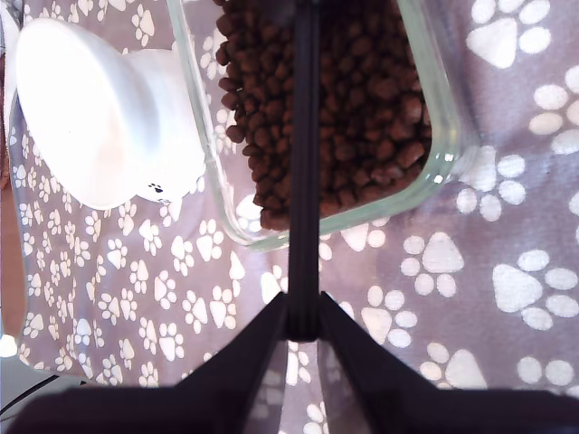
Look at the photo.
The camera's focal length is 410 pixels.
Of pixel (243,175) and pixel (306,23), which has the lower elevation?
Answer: pixel (243,175)
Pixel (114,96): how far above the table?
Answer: about 68 millimetres
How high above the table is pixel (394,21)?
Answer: about 44 millimetres
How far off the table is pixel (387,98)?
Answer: about 47 millimetres
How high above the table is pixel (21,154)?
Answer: about 0 millimetres
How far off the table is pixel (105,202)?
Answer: about 52 millimetres
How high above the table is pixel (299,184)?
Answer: about 92 millimetres
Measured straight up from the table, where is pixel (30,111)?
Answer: about 76 millimetres
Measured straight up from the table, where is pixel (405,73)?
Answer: about 46 millimetres
